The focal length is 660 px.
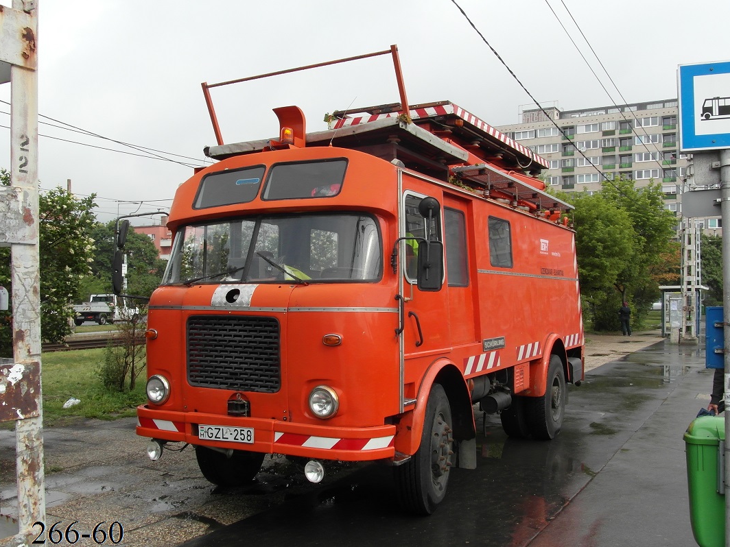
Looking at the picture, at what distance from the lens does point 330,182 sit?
16.9 ft

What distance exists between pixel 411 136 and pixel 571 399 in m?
8.31

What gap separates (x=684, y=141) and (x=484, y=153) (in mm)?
4739

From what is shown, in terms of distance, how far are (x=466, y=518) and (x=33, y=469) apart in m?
3.79

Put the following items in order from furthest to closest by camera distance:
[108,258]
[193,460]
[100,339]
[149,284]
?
[108,258] > [100,339] > [149,284] > [193,460]

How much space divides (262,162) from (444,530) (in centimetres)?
335

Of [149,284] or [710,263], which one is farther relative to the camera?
[710,263]

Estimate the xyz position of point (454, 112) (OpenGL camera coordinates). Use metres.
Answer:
(0.97, 1.75, -7.09)

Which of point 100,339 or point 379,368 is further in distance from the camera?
point 100,339

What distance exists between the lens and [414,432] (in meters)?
4.97

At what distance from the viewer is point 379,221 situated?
509cm

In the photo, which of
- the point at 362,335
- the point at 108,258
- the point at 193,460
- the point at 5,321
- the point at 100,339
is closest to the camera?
the point at 362,335

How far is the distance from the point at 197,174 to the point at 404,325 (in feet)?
7.93

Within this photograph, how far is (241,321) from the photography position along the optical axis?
16.4 ft

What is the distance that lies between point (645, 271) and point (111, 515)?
32841mm

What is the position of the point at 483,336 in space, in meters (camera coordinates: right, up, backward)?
(1.18, -0.63, -6.51)

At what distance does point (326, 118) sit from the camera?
744 cm

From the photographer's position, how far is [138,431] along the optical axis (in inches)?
212

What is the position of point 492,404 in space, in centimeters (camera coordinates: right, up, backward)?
(136, -139, -695)

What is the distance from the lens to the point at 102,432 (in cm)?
883

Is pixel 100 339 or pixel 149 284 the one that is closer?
pixel 149 284

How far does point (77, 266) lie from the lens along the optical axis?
10.6m

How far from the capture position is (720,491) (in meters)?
3.93
